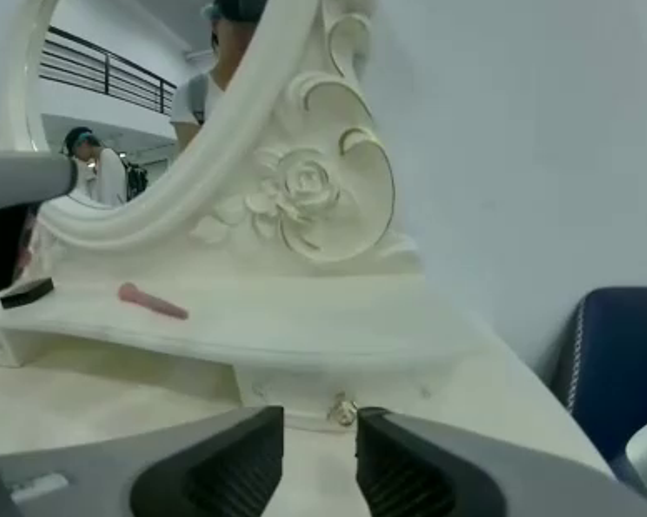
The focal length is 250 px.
Let me know the depth of the shallow drawer located at (284, 392).
=> 18.0 centimetres
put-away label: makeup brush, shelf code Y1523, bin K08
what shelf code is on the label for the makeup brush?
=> Y1523
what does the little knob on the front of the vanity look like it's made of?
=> shiny metal, maybe with glass
distance the shallow drawer located at (284, 392) and pixel (225, 392)
=> 8.5 centimetres
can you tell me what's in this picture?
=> a gripper's two black-tipped fingers are in front of a cream vanity table with an ornate mirror, a pink brush-like item and a small black item on its ledge, and people reflected in the glass.
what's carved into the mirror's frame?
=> a rose with leaves and curling scrolls
